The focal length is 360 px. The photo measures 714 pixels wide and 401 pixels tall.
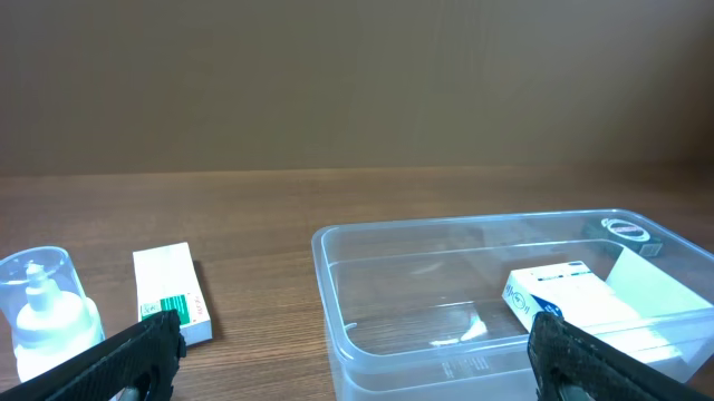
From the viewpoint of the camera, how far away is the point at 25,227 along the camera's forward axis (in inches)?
16.72

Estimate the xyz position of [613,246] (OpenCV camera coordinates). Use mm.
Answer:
(237, 42, 334)

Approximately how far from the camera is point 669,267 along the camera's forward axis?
309 mm

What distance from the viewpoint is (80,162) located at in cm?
54.2

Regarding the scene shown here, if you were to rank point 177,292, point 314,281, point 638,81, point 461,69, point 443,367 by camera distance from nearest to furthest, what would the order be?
point 443,367 → point 177,292 → point 314,281 → point 461,69 → point 638,81

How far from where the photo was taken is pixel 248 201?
0.52m

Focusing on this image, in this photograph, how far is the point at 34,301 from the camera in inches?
6.94

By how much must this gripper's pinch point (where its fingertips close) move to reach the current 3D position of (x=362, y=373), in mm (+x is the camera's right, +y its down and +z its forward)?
(3, 56, 94)

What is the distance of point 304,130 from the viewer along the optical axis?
596 mm

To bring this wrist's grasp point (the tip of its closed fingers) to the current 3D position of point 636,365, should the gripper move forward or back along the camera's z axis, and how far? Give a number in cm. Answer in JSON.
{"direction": "back", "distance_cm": 3.0}

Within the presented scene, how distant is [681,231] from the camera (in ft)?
1.72

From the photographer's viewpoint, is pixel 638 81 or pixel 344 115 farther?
pixel 638 81

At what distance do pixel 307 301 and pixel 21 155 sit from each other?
0.50 metres

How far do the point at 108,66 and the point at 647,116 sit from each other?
0.97m

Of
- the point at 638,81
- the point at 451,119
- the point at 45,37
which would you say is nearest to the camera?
the point at 45,37

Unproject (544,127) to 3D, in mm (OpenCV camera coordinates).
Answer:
(359, -143, 695)

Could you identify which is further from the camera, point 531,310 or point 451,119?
point 451,119

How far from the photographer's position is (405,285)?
13.18 inches

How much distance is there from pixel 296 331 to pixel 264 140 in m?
0.36

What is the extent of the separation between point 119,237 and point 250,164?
0.23 metres

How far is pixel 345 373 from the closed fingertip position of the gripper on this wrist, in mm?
121

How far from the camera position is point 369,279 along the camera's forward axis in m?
0.32

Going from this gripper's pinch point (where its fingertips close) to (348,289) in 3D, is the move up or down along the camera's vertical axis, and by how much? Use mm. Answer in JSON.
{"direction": "down", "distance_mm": 43}

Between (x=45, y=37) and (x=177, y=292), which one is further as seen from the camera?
(x=45, y=37)

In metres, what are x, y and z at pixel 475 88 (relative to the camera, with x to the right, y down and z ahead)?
(0.202, -0.196, 0.623)

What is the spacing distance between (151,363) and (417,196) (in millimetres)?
508

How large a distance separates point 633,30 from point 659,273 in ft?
1.78
